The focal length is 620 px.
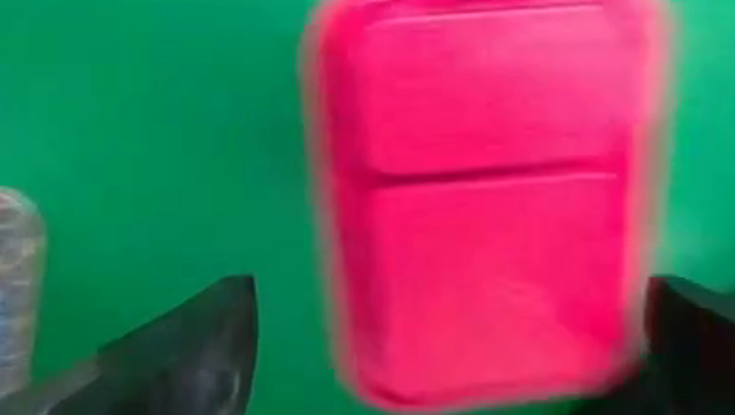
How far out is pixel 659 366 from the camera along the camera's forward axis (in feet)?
0.341

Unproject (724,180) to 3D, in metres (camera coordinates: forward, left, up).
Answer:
(0.166, -0.098, 0.007)

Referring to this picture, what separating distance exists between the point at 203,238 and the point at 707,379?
119mm

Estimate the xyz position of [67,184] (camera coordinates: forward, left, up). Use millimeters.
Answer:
(158, 74, 6)

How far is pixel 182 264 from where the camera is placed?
165mm

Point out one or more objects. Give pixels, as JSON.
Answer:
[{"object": "bright pink packet", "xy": [482, 178]}]

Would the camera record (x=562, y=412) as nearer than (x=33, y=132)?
No

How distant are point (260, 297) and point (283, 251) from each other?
0.56 inches

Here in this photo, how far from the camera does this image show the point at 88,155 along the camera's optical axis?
0.156 metres

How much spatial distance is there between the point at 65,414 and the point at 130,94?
0.339 ft

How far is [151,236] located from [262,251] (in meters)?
0.028

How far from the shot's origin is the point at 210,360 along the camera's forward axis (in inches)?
3.36

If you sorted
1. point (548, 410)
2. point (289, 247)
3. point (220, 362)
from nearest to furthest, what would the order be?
1. point (220, 362)
2. point (289, 247)
3. point (548, 410)

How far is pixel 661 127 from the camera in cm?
15.9

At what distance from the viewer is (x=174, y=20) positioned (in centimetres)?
14.6

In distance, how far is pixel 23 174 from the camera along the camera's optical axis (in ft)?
0.513

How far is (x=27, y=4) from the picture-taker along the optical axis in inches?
5.61

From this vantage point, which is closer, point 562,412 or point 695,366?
point 695,366
